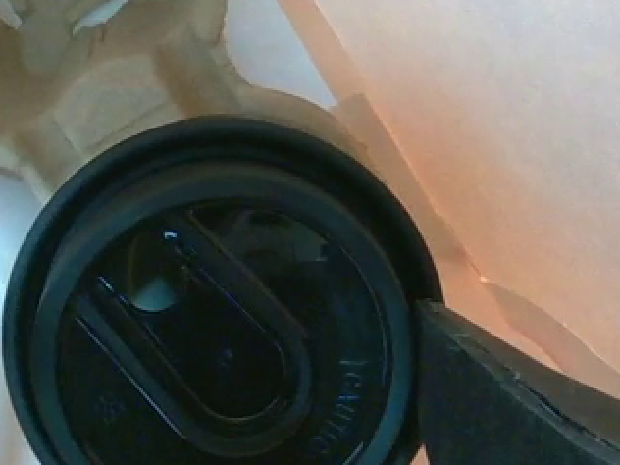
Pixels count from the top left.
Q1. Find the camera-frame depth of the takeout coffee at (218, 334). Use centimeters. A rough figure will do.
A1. Its depth is about 15 centimeters.

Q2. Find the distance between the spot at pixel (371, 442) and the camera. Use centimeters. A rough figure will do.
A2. About 15 centimeters from the camera.

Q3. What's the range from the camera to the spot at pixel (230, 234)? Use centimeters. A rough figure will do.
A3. Looks like 15 centimeters.

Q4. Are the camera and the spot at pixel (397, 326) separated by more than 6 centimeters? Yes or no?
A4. yes

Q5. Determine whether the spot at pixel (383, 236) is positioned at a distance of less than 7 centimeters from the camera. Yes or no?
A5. no

